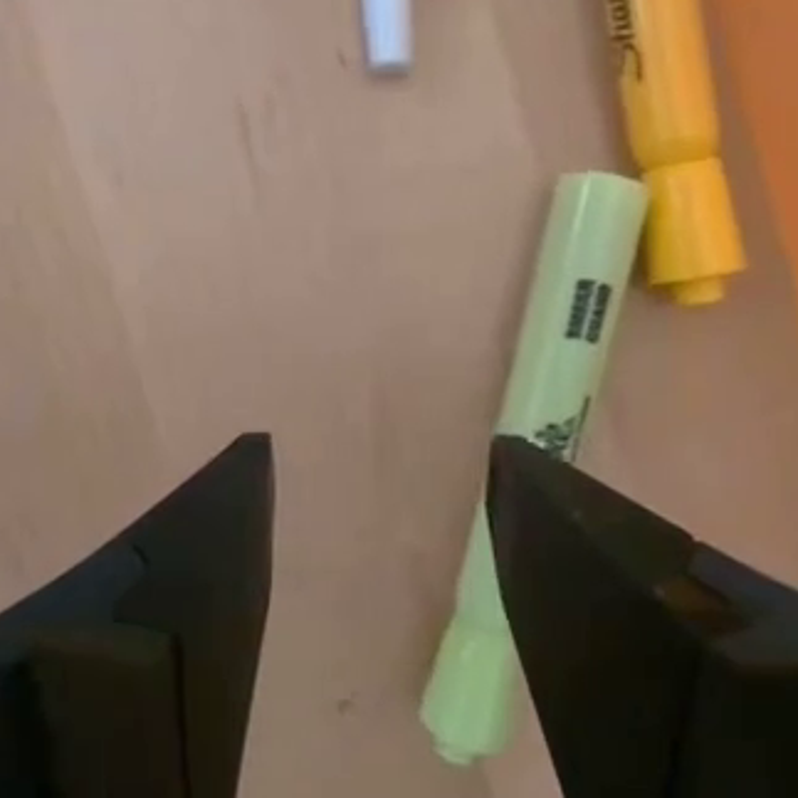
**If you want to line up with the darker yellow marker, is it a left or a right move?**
right

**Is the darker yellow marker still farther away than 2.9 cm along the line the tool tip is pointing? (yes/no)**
Yes

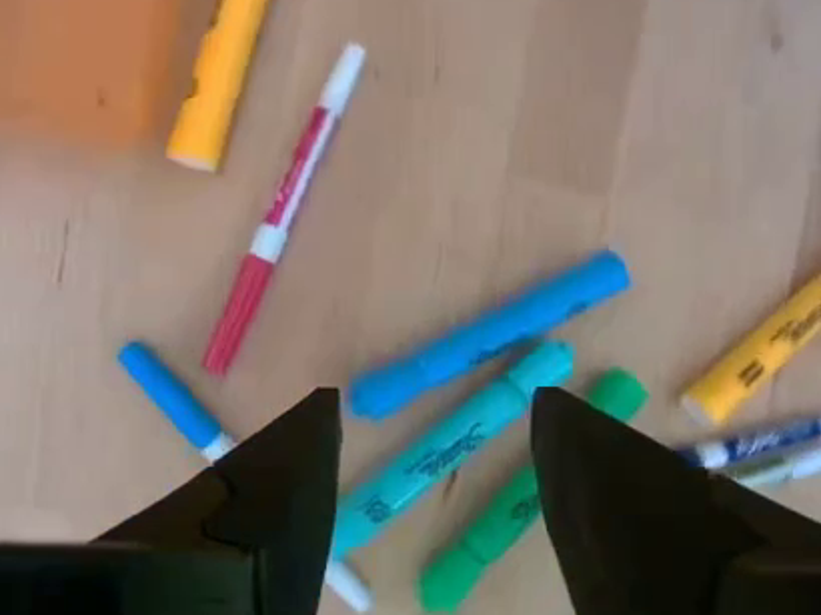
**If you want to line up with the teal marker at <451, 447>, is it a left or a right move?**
right

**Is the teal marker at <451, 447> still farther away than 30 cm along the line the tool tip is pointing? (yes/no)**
No

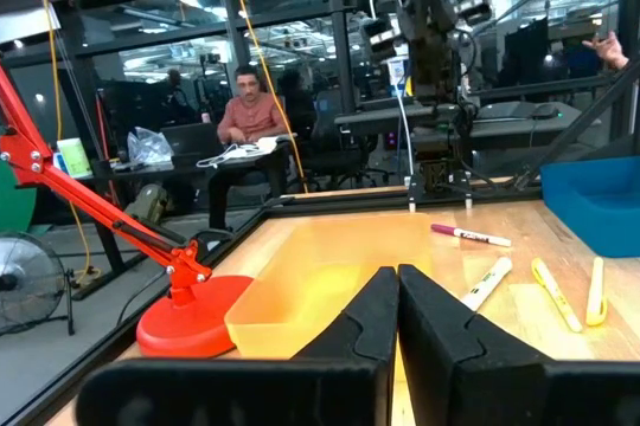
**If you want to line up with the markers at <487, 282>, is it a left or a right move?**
right

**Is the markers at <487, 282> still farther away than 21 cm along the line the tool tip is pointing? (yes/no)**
Yes

